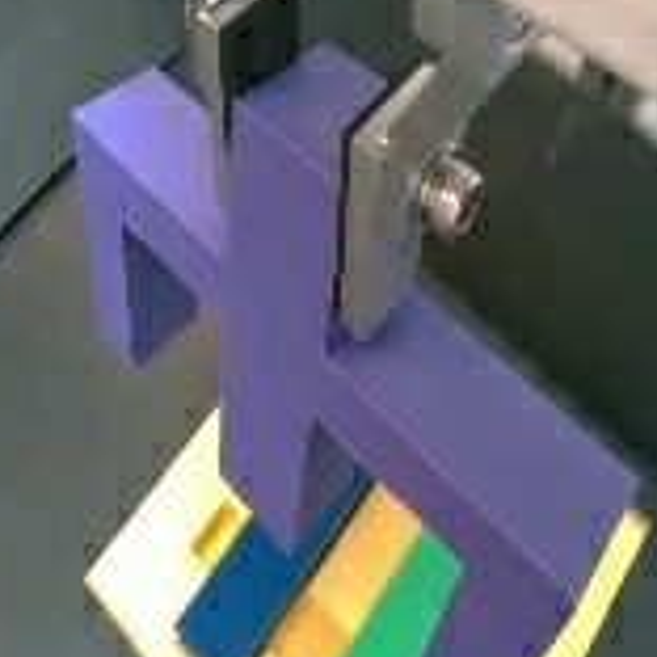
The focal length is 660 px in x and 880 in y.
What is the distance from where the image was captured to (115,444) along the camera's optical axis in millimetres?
451

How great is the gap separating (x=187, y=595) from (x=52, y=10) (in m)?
0.381

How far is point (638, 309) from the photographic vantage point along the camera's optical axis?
1.394 feet

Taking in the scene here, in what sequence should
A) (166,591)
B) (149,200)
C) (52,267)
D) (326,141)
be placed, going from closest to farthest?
1. (326,141)
2. (149,200)
3. (166,591)
4. (52,267)

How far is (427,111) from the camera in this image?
11.4cm

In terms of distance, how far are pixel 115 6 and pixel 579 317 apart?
0.417 m

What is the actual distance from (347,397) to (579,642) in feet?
0.915

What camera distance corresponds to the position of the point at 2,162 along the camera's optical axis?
50.9 cm

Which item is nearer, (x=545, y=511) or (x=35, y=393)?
(x=545, y=511)

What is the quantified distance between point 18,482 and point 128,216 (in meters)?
0.318

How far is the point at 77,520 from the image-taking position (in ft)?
1.406

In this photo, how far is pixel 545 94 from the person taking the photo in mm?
404

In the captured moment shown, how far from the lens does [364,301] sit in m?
0.133

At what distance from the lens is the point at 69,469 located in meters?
0.442

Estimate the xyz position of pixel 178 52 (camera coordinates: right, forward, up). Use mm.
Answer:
(-136, 595, 187)

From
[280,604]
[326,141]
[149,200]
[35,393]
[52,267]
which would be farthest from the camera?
[52,267]

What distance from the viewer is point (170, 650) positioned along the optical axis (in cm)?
34.9

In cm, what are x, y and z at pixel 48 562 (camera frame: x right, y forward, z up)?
(-18.6, 41.7, -11.6)

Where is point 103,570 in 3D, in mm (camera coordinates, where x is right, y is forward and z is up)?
(-130, 364, -105)

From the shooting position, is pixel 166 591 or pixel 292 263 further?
pixel 166 591

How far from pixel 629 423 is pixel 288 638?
0.255 m

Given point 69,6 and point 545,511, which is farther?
point 69,6

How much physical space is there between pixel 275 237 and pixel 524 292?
361mm
